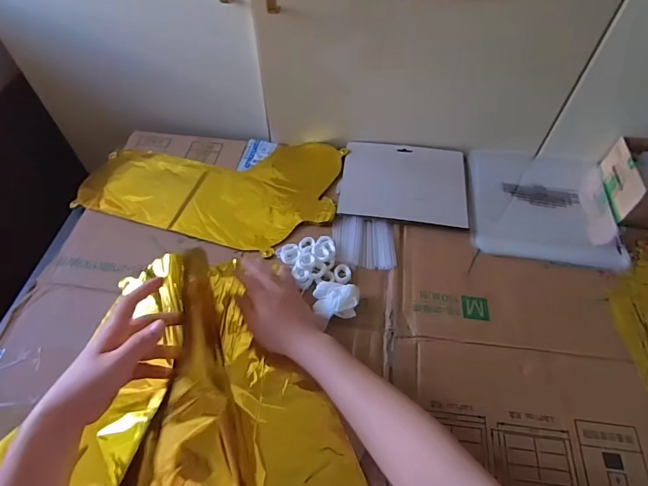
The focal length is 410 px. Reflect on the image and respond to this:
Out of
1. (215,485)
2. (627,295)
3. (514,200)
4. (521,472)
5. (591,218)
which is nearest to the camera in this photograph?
(215,485)

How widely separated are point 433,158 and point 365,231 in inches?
7.80

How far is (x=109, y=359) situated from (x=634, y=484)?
541 millimetres

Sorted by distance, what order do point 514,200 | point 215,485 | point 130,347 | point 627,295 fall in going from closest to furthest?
point 130,347 → point 215,485 → point 627,295 → point 514,200

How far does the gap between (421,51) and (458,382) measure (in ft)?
1.548

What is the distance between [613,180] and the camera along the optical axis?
0.648m

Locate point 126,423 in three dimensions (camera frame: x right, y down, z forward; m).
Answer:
(-0.221, 0.201, 0.455)

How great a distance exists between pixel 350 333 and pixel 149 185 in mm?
399

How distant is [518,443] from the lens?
0.451 m

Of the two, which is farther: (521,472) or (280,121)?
(280,121)

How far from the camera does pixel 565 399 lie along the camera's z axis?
1.554ft

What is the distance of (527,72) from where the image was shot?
55.9 centimetres

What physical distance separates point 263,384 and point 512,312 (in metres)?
0.335

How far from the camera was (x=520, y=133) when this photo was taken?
636 millimetres

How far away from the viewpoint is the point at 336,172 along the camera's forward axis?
0.673 metres

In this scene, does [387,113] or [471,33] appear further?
[387,113]

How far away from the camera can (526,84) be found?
1.867 ft

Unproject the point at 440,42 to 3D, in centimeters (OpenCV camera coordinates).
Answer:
(16.9, -29.1, 59.2)

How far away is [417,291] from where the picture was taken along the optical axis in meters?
0.552

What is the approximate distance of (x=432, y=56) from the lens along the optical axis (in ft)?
1.992

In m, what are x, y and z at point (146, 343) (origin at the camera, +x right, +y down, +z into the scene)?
(-0.158, 0.089, 0.364)

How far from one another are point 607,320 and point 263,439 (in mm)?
458

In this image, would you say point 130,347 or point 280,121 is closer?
point 130,347
